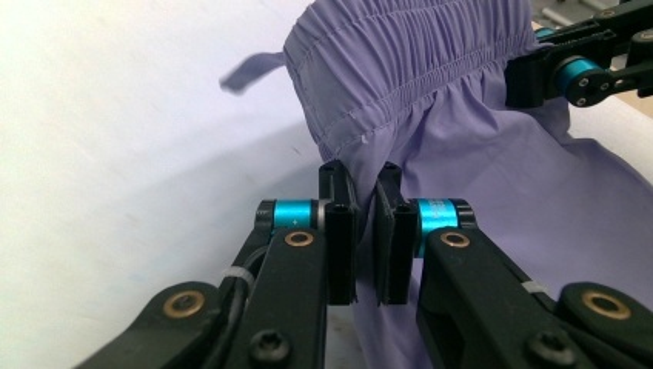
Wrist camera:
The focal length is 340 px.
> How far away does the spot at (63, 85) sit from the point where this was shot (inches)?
Roughly 6.2 in.
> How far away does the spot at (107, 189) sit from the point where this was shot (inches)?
Roughly 5.2 in.
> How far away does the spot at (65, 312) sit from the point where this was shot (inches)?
Roughly 4.1 in.
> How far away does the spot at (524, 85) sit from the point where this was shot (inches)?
Roughly 5.7 in.
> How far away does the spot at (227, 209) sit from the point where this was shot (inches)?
Roughly 5.4 in.
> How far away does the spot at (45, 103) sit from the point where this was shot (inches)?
Roughly 5.9 in.
